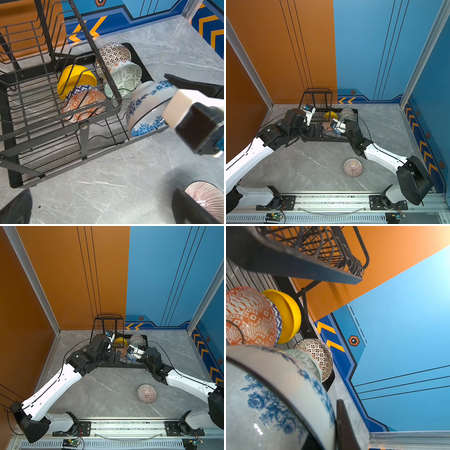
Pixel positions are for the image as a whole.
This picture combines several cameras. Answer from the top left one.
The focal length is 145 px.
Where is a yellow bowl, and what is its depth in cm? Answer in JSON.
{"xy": [76, 77], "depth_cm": 36.0}
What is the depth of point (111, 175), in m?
0.377
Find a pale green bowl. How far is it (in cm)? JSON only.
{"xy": [124, 77], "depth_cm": 45.7}
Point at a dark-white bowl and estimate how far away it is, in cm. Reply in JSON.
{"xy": [112, 52], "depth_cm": 39.2}
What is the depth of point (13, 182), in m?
0.302
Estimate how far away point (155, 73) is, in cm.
52.2
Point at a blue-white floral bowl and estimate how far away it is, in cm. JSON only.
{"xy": [145, 104], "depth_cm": 20.6}
